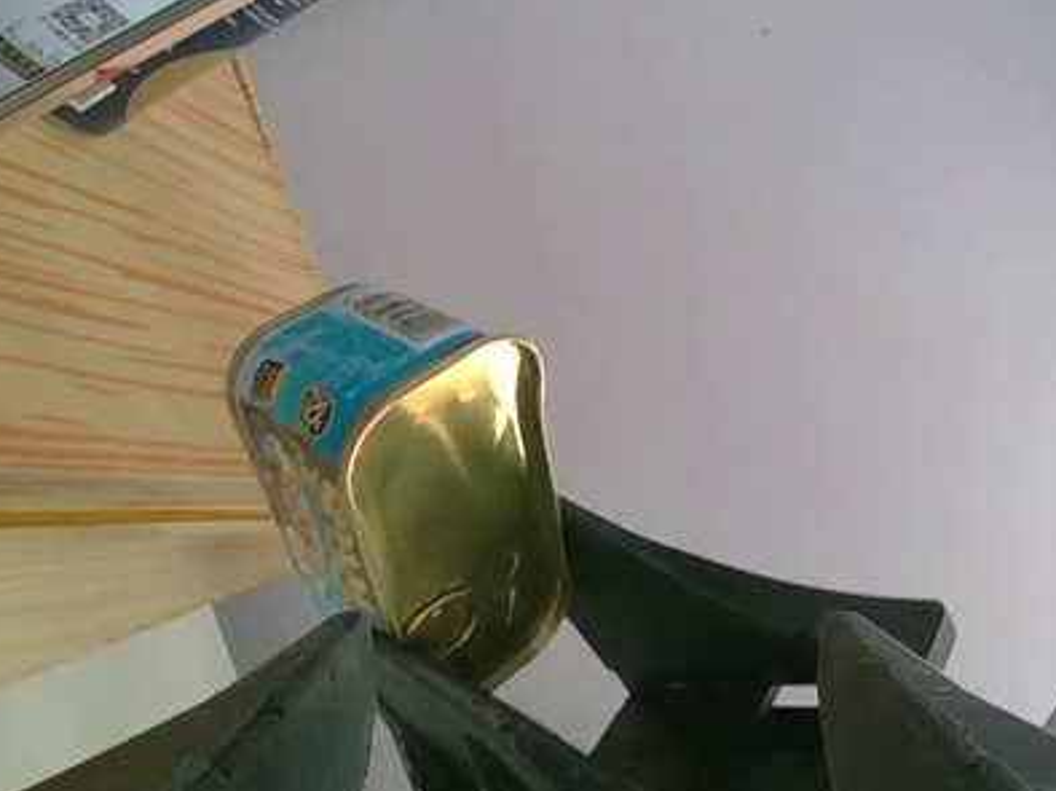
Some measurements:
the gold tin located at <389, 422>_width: 64mm
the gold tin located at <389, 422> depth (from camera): 208mm
